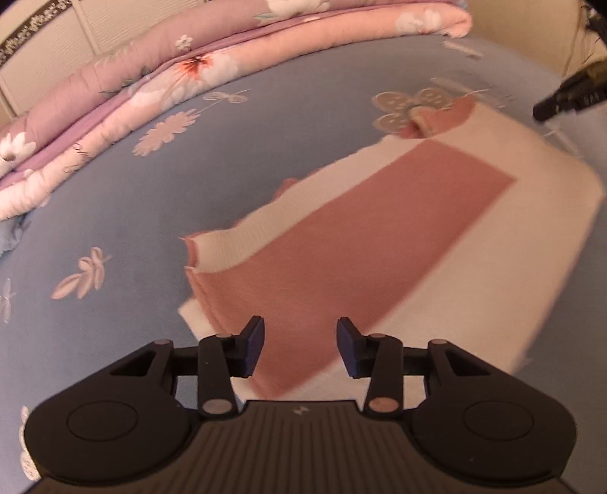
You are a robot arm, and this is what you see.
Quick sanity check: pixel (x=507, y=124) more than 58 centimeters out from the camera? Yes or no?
No.
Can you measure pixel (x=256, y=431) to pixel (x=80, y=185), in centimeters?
Estimated: 62.8 centimeters.
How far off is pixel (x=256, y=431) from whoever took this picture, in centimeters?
Depth: 5.3 centimeters.
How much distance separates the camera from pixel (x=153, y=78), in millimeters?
About 457 millimeters.
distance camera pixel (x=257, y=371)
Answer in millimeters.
It's about 180 millimeters away.
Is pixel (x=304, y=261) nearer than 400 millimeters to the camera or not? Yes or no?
Yes.
